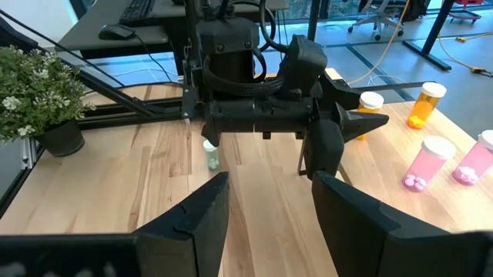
Tapping the orange bottle seen at (x=434, y=91) on its right edge sends it which way, away from the centre or toward the centre of the image?
toward the centre
In photo terms, if a rope tied to the pink bottle seen at (x=437, y=151) is pulled leftwards, does the pink bottle seen at (x=437, y=151) move away from the centre or toward the centre?
toward the centre
Suppose the gripper picks items starting from the bottom of the frame and working up. Which of the orange bottle seen at (x=434, y=91) or the pink bottle seen at (x=437, y=151) does it pick second?
the orange bottle
